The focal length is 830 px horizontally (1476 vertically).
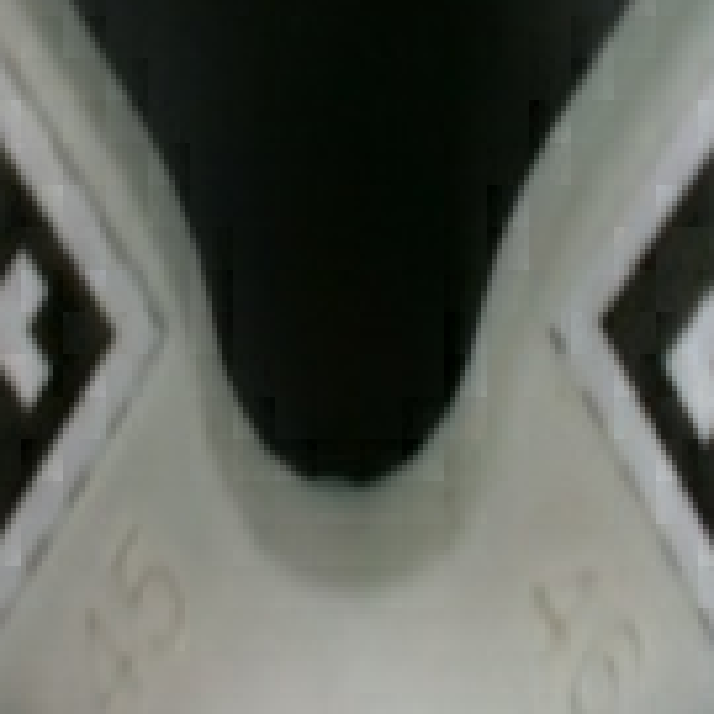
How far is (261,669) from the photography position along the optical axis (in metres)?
0.067

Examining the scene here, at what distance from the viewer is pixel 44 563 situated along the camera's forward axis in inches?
2.54

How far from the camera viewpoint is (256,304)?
0.102m

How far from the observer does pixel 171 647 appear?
2.59 inches

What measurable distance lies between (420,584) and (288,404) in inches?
1.59

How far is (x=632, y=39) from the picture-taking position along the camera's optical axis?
71mm

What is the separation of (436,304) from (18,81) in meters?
0.056

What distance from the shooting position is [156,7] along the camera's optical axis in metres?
0.095

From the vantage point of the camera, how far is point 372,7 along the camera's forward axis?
0.317 ft

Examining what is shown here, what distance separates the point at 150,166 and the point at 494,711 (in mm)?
38

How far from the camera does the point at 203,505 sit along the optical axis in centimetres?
6.5

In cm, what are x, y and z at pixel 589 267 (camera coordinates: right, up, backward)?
(1.7, 0.4, -6.4)

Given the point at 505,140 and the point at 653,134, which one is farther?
the point at 505,140

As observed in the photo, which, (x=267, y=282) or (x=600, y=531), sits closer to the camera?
(x=600, y=531)

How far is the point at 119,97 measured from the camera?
6.9cm

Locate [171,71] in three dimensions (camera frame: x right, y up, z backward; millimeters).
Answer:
(-22, 19, -97)

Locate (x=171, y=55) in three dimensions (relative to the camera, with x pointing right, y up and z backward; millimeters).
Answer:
(-22, 20, -96)

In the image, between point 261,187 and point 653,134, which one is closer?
point 653,134

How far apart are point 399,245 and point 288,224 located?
0.013 meters
